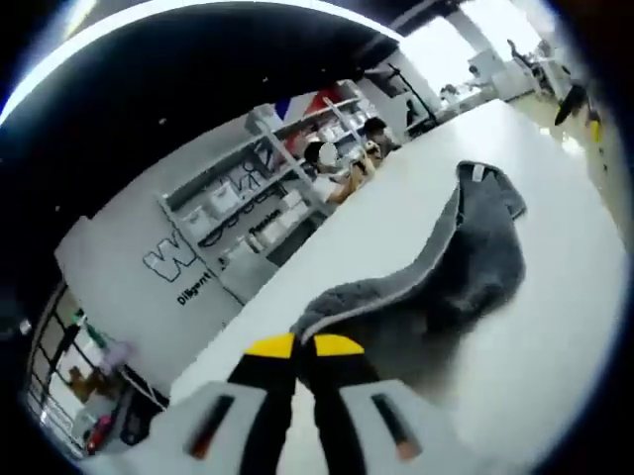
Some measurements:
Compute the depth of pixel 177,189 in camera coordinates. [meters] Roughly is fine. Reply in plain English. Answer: Its depth is about 1.8 m.
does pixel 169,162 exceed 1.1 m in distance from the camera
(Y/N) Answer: Y
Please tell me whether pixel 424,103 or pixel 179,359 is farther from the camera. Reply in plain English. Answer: It would be pixel 179,359.
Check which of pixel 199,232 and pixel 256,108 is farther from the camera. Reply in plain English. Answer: Pixel 256,108 is further.
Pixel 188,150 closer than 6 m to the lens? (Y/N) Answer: Y
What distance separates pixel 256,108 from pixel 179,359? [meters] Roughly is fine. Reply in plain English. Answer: Estimated: 3.5 m.
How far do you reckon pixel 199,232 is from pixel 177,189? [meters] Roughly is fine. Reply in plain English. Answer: Somewhere around 0.5 m.
